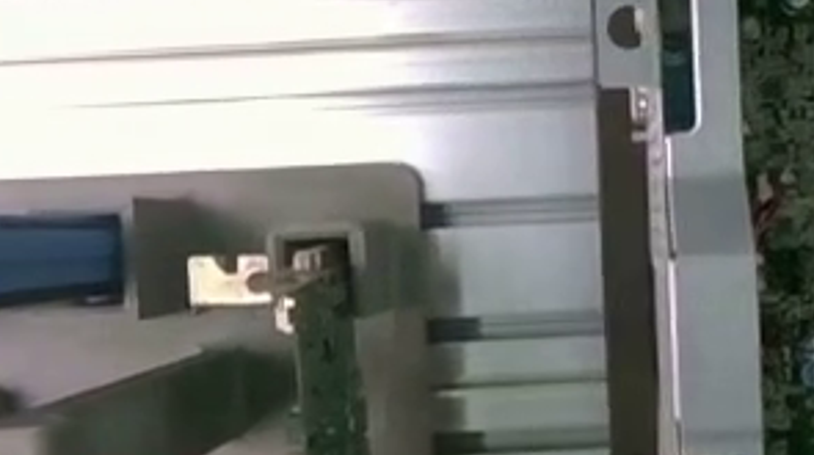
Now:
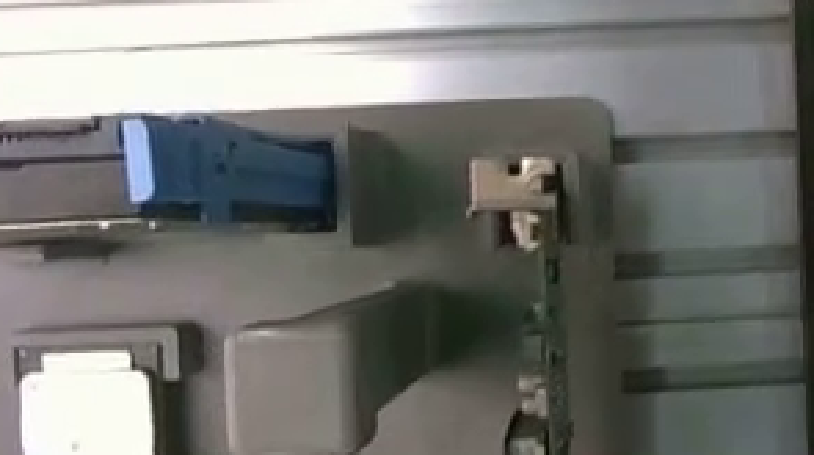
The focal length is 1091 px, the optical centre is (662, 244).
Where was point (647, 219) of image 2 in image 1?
[458, 283]
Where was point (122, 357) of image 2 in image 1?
out of view
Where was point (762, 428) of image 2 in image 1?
out of view
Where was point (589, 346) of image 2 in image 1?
[398, 411]
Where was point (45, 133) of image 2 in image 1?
out of view
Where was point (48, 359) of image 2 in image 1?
out of view
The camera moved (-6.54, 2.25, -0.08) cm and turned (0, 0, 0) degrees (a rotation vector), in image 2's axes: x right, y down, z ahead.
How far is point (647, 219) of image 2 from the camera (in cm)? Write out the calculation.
Same point in image 1: (458, 283)
Lens distortion: small
With the camera's turn undone = (458, 283) rotated by (0, 0, 0) degrees = (458, 283)
Shift in x = 458 − 647 = -189 px
Pixels from centre = 458 − 662 = -204 px
Depth = (focal length × move right − pixels from centre × move ahead) / shift = (1091 × (-6.54) − (-204) × (-0.08)) / (-189) = (-7135.14 − 16.32) / (-189) = -7151.46 / (-189) = 37.8 cm
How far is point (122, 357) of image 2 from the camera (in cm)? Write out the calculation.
Same point in image 1: out of view, so can't triangulate
Depth by eye ≈ 35.3 cm
